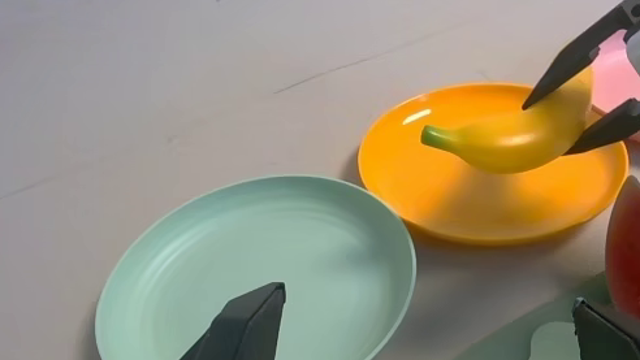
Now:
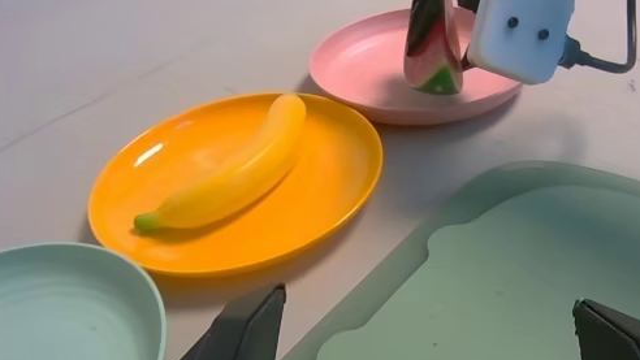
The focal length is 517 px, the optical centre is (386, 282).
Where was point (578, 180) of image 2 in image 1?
out of view
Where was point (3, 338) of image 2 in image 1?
[281, 244]
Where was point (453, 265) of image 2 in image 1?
out of view
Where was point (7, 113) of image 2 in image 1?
[297, 57]
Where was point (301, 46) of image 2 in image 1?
[560, 43]
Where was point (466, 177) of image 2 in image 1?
out of view
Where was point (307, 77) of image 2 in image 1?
hidden
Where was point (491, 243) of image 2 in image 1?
out of view
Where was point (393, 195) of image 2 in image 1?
hidden
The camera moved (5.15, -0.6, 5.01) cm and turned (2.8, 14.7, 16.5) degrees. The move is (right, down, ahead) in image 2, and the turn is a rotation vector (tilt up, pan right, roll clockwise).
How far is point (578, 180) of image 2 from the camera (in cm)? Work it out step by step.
In image 1: out of view, so can't triangulate
Depth by eye ~ 35.0 cm
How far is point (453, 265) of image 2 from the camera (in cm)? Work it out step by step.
In image 1: out of view, so can't triangulate
Depth by eye ~ 30.6 cm
